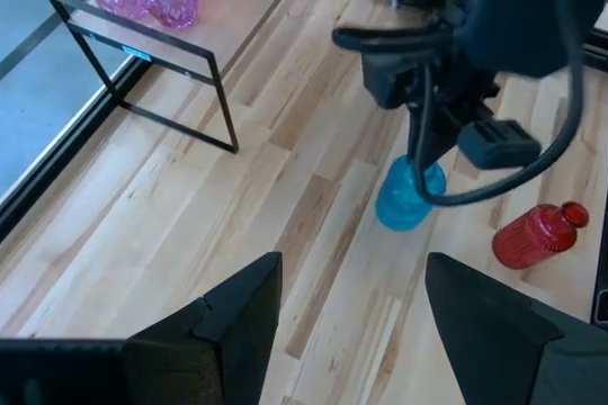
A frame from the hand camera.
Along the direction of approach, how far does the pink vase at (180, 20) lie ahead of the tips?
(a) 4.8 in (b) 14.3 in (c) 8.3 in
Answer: (b) 14.3 in
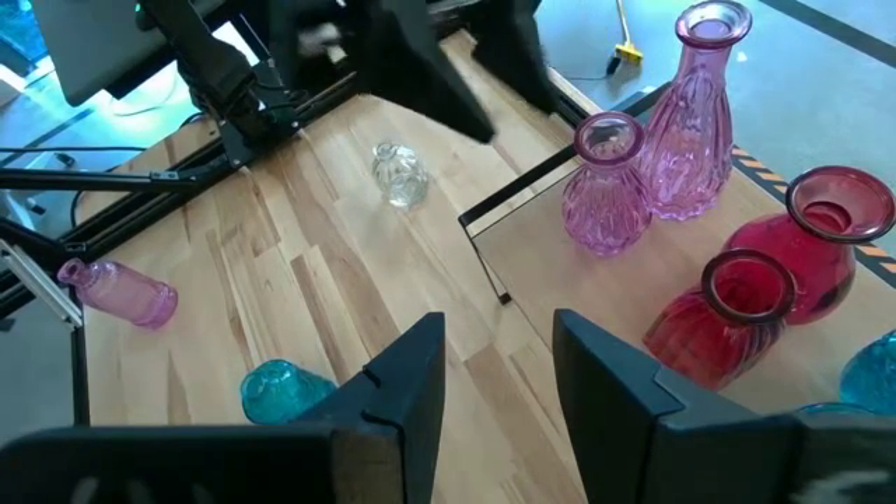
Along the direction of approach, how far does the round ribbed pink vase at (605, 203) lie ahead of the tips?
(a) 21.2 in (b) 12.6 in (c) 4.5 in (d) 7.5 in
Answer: (d) 7.5 in
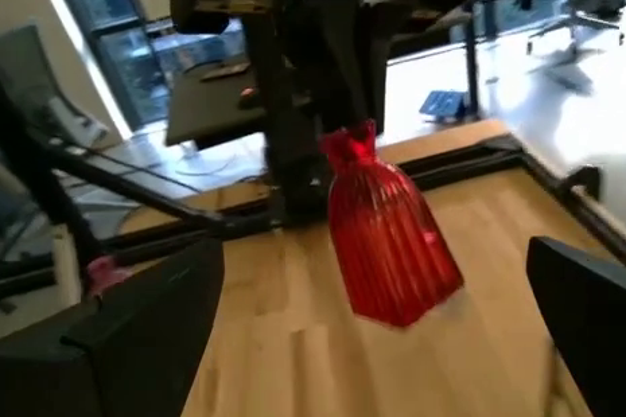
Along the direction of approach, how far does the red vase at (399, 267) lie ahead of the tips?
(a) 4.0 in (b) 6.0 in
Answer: (a) 4.0 in
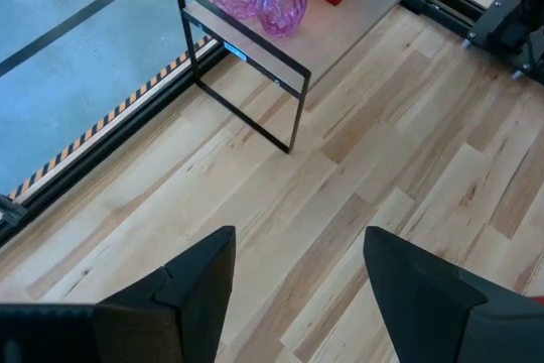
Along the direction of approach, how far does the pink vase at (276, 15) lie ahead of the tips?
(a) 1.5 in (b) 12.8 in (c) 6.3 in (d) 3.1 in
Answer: (b) 12.8 in
